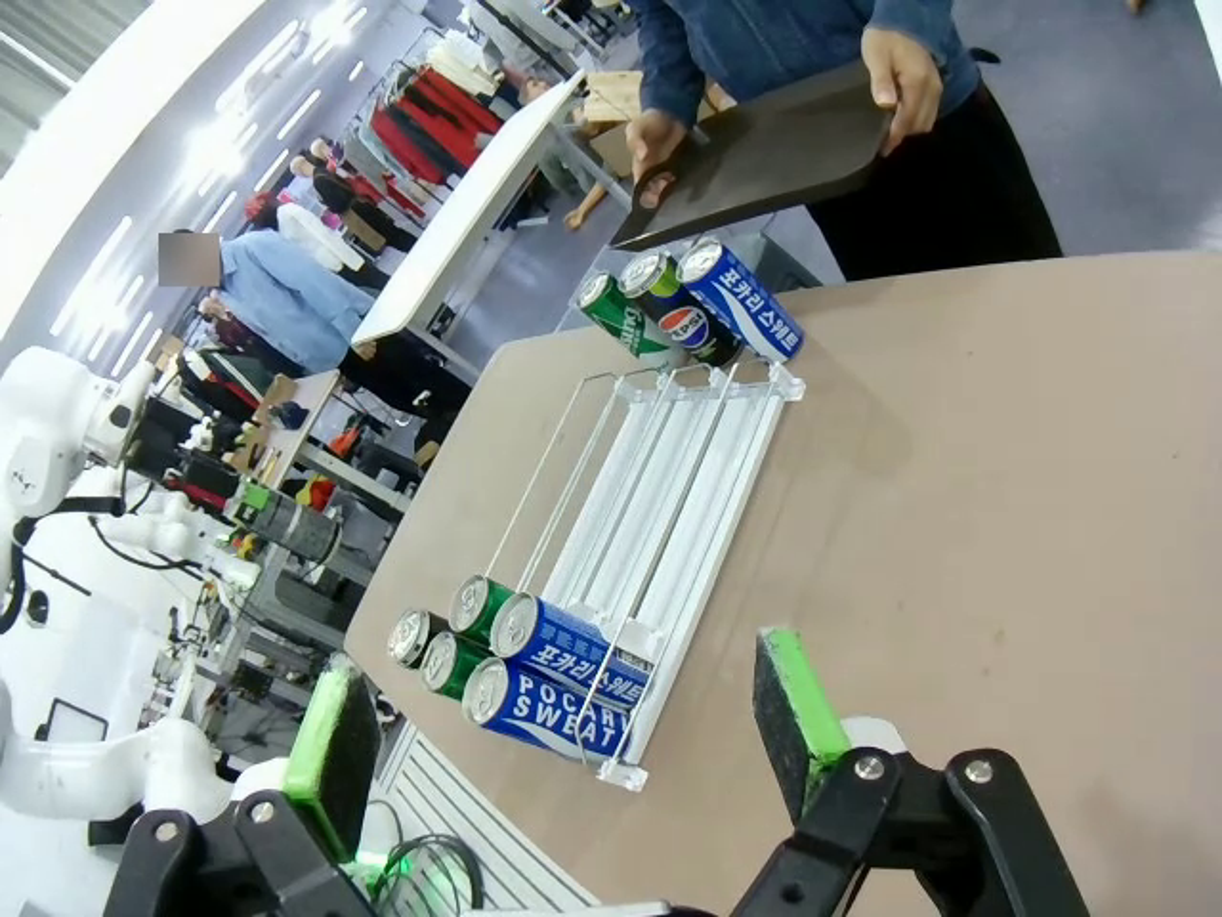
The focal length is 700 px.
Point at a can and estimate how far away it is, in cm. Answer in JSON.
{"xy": [715, 276], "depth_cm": 58.0}
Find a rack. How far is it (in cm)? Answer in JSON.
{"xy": [652, 505], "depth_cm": 67.0}
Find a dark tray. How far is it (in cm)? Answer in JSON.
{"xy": [791, 148], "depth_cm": 71.3}
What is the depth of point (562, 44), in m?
3.637
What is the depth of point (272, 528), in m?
0.720
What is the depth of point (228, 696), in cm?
277.8
